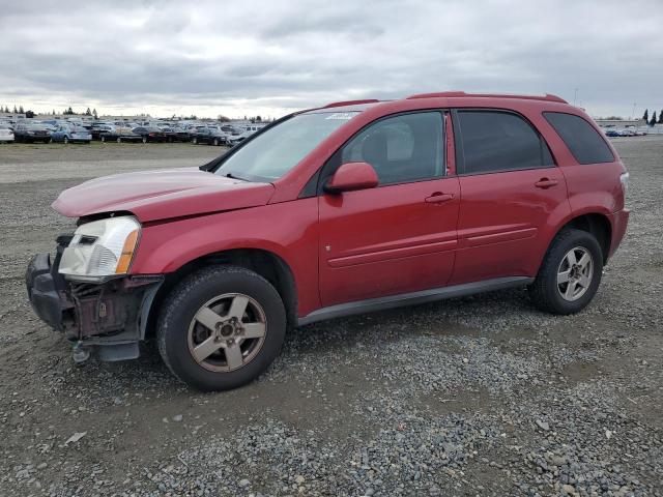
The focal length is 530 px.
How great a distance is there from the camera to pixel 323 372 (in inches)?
139

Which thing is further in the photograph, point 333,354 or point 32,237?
point 32,237

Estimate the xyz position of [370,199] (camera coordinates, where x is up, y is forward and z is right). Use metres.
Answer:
(0.32, 3.52, 0.26)

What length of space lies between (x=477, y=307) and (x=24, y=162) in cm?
2164

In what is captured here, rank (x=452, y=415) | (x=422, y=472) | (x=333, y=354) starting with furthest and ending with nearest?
(x=333, y=354) → (x=452, y=415) → (x=422, y=472)

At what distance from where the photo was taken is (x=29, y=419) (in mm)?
2971

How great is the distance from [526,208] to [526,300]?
3.77ft

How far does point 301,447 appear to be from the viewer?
108 inches

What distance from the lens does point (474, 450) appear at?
272cm

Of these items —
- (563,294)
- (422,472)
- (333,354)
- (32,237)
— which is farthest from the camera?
(32,237)

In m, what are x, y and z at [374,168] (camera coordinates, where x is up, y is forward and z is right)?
(0.55, 3.64, 0.29)

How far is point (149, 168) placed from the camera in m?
18.2

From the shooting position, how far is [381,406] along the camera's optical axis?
3.11 metres

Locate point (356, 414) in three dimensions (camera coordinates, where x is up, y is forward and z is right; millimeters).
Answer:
(-945, 3033, 144)

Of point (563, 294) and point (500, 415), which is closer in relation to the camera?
point (500, 415)

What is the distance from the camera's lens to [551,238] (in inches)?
171

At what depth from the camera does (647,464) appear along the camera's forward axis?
2.61 metres

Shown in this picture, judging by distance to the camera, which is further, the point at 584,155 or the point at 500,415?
the point at 584,155

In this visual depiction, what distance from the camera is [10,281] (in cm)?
532

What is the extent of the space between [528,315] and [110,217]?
3.42 m

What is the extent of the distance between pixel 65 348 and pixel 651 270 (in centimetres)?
587

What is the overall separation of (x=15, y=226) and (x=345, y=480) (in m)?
7.40

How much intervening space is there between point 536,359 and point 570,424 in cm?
82
